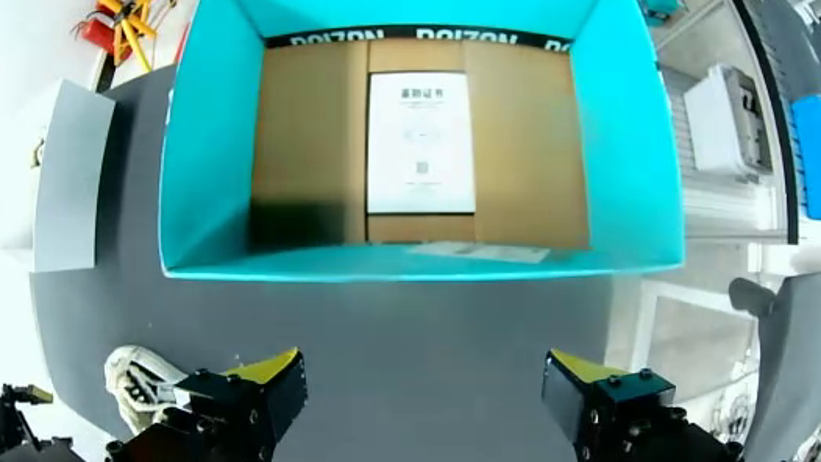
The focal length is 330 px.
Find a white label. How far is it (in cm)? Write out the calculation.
Pixel: (420, 159)
Endpoints: (369, 142), (472, 142)
Size in pixels = 472 − 369 = 103 px
Actual size ≈ 11.3 cm
Distance = focal length × actual size ÷ size in pixels = 330 × 11.3 ÷ 103 = 36.2 cm
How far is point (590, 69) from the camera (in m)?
0.30
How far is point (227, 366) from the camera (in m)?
0.35
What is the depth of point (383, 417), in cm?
35.2
